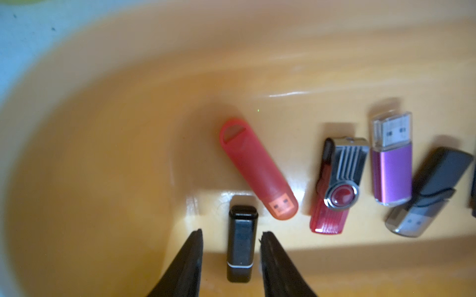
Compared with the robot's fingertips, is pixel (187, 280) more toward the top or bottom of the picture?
Bottom.
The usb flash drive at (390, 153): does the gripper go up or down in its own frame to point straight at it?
Up.
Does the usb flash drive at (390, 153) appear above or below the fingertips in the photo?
Above.
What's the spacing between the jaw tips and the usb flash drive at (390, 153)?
0.09 m.
